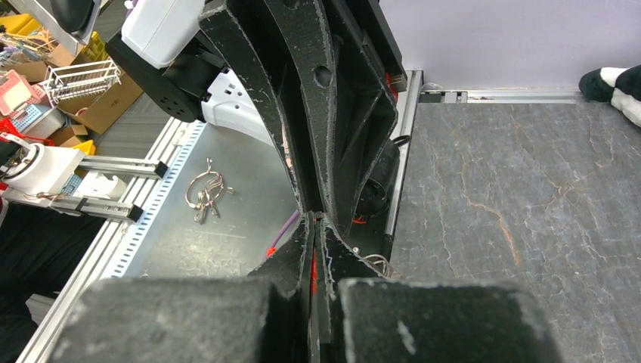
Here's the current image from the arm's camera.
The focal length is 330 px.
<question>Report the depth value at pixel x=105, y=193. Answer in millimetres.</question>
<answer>714 mm</answer>
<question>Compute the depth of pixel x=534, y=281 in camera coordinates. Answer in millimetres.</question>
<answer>412 mm</answer>
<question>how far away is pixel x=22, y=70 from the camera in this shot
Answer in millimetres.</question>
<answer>2219 mm</answer>
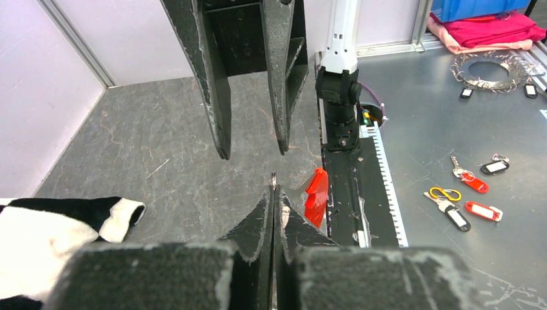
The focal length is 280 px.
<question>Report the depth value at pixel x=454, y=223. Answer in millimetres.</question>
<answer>468 mm</answer>
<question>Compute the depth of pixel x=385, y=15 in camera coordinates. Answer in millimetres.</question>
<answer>772 mm</answer>
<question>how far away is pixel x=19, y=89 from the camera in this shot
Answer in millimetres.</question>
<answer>693 mm</answer>
